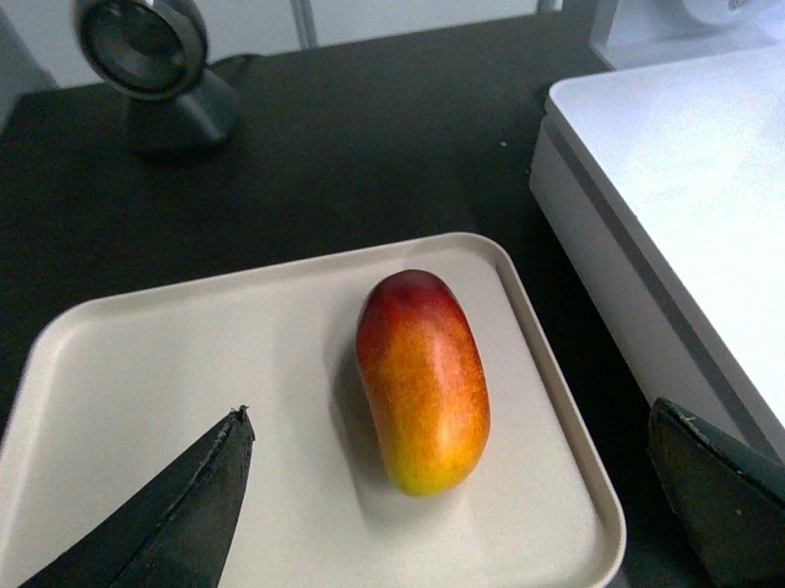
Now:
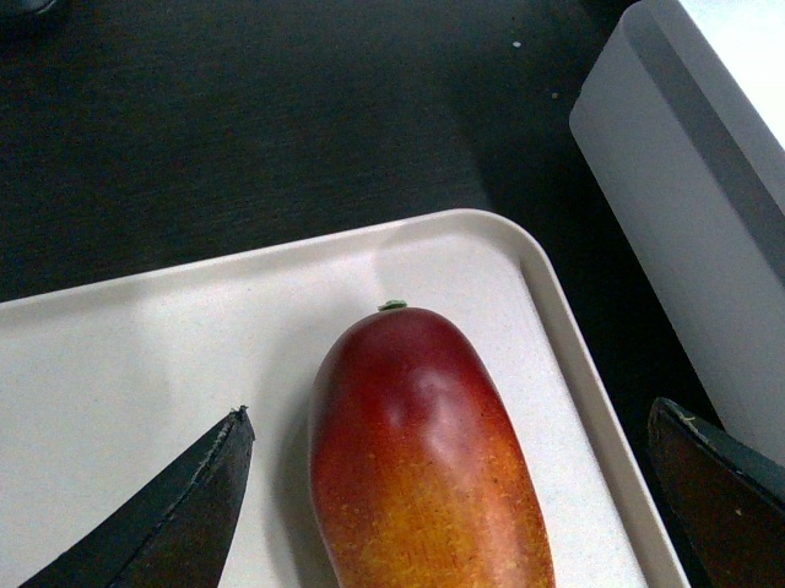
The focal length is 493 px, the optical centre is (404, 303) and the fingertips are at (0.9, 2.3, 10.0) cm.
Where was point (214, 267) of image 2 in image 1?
[304, 265]
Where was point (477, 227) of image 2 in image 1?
[469, 243]
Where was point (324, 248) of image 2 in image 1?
[372, 254]
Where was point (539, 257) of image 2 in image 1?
[506, 261]
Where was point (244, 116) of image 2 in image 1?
[328, 191]
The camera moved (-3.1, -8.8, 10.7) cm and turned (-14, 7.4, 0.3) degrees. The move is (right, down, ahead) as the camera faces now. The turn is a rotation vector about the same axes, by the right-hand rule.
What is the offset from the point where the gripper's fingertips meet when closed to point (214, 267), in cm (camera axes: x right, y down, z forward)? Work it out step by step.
Match in image 1: (304, 265)
Lens distortion: small
With the camera's turn undone = (304, 265) rotated by (14, -7.4, -0.3) degrees = (228, 136)
Disparity in y = 136 - 267 = -131 px
Pixels from centre = 136 - 303 = -167 px
Depth = (focal length · move down - pixels from centre · move ahead) / disparity = (493 · (-8.8) - (-167) · 10.7) / (-131) = (-4338.4 - (-1786.9)) / (-131) = -2551.5 / (-131) = 19.5 cm
Right of the camera = (x - centre x) · depth / focal length = (214 - 404) · 19.5 / 493 = -7.5 cm
Down from the camera = (y - centre y) · depth / focal length = (267 - 303) · 19.5 / 493 = -1.4 cm
Offset = (right, down, depth) - fingertips = (-7.5, -1.4, 19.5) - (0.9, 2.3, 10.0) = (-8.4, -3.7, 9.5) cm
Between the fingers? no
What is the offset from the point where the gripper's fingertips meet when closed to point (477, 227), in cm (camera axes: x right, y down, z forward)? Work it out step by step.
Match in image 1: (469, 243)
Lens distortion: small
With the camera's turn undone = (469, 243) rotated by (14, -7.4, -0.3) degrees = (406, 115)
Disparity in y = 115 - 227 = -112 px
Pixels from centre = 115 - 303 = -188 px
Depth = (focal length · move down - pixels from centre · move ahead) / disparity = (493 · (-8.8) - (-188) · 10.7) / (-112) = (-4338.4 - (-2011.6)) / (-112) = -2326.8 / (-112) = 20.8 cm
Right of the camera = (x - centre x) · depth / focal length = (477 - 404) · 20.8 / 493 = 3.1 cm
Down from the camera = (y - centre y) · depth / focal length = (227 - 303) · 20.8 / 493 = -3.2 cm
Offset = (right, down, depth) - fingertips = (3.1, -3.2, 20.8) - (0.9, 2.3, 10.0) = (2.2, -5.5, 10.8) cm
Between the fingers? no
